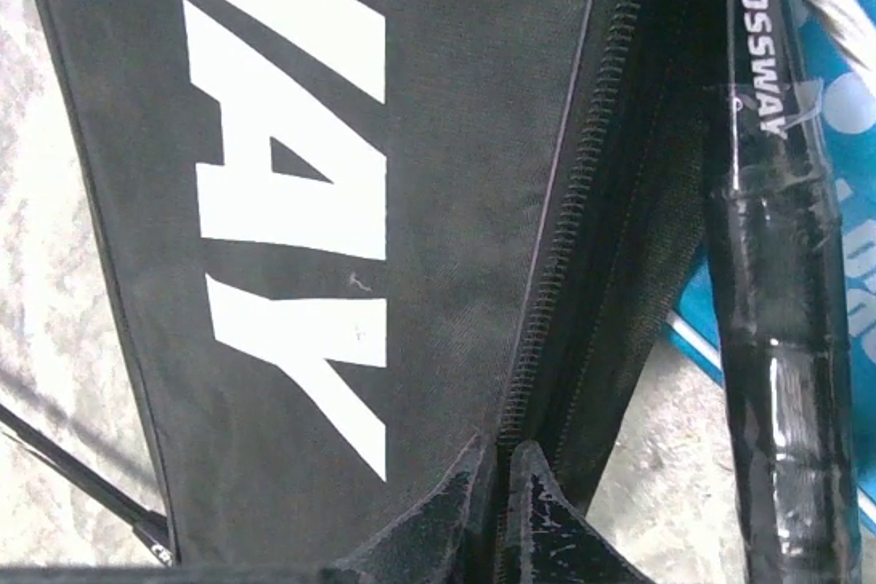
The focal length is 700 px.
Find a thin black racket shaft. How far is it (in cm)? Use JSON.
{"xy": [772, 241], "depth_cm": 12.4}
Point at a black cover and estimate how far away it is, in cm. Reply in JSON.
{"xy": [437, 93], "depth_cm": 15.2}
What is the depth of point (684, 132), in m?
0.14
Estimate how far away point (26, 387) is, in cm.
23.5
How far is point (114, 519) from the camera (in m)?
0.25
